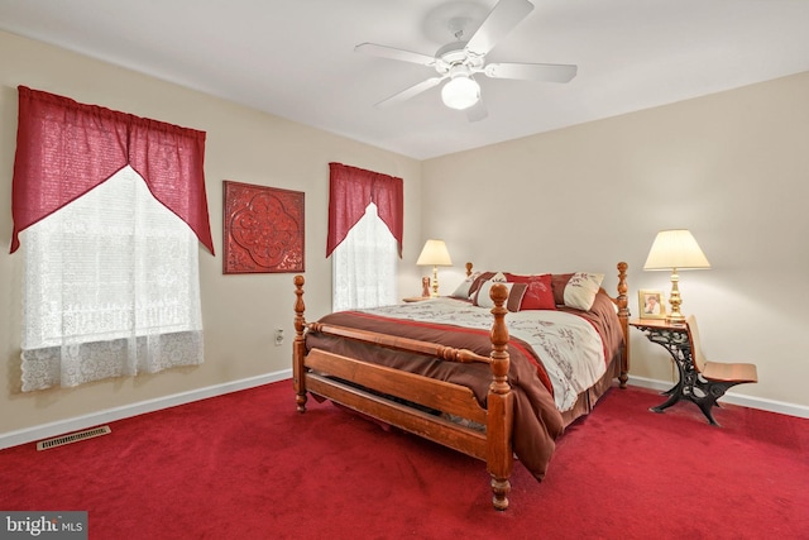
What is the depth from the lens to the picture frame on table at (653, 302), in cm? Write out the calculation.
Opposite edges: (651, 290), (651, 319)
Actual size across the view ≈ 24.9 cm
Size in pixels = 319 − 290 = 29 px
Focal length ≈ 390 px
Depth = focal length × actual size ÷ size in pixels = 390 × 24.9 ÷ 29 = 334.9 cm
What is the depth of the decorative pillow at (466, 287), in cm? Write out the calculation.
Opposite edges: (479, 271), (458, 298)
Actual size across the view ≈ 34.6 cm
Size in pixels = √((479 − 458)² + (298 − 271)²) = 34 px
Depth = focal length × actual size ÷ size in pixels = 390 × 34.6 ÷ 34 = 396.9 cm
